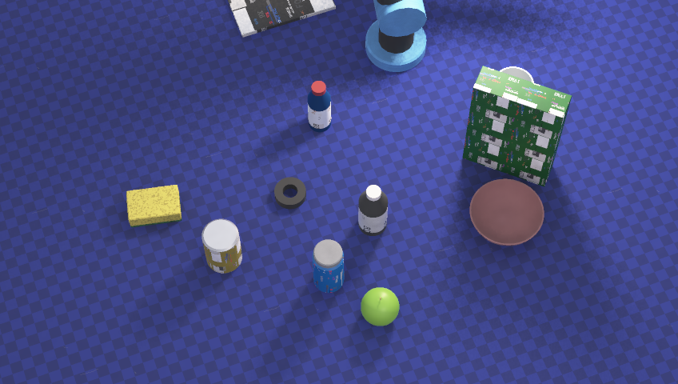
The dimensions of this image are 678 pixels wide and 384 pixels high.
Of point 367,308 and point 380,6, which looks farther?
point 380,6

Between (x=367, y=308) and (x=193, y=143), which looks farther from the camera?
(x=193, y=143)

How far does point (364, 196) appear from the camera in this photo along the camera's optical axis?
269.1 centimetres

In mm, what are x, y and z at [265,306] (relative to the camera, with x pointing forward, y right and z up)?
(2706, -149, -233)

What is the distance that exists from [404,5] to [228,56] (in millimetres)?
450

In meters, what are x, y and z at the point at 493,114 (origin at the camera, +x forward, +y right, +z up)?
(2.671, 0.310, 0.155)

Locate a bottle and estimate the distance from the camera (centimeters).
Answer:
[319, 107], 280.9 centimeters

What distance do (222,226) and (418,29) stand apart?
60.7 cm

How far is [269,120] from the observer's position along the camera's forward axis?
2.913m

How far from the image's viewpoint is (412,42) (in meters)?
2.950

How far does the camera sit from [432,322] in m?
2.687

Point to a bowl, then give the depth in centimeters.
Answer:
(506, 212), 279.9 centimeters

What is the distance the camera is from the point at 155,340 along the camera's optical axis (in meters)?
2.673

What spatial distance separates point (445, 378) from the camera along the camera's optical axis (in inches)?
103.62

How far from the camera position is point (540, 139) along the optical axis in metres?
2.680

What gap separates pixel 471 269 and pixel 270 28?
73.8 centimetres

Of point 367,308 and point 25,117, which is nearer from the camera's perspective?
point 367,308

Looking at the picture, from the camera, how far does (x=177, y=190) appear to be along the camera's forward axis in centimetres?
279.5

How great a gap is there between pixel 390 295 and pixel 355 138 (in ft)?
1.343
